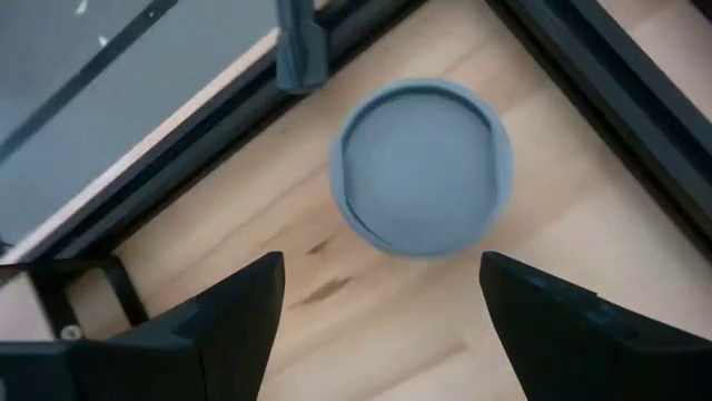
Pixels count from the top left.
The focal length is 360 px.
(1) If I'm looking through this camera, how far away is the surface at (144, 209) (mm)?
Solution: 194
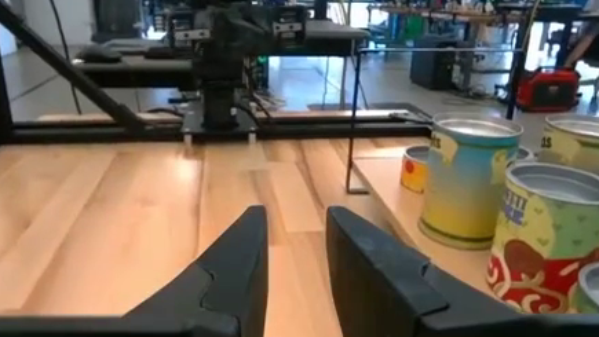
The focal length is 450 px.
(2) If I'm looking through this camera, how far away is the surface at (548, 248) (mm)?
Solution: 294
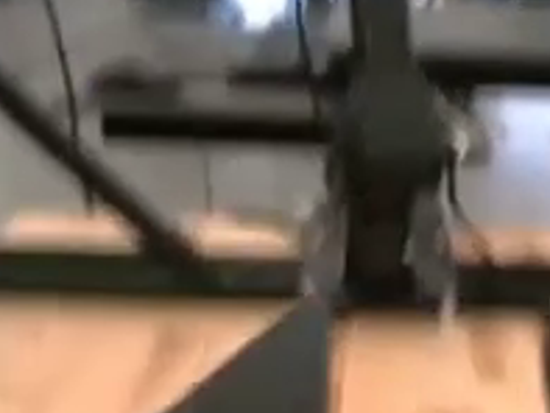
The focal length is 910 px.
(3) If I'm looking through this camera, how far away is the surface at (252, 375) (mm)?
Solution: 84
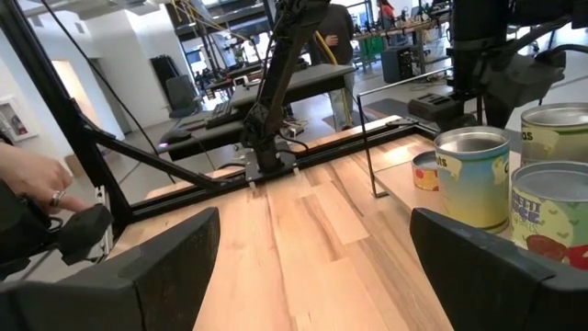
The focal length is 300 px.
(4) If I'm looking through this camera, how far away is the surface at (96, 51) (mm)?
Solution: 4499
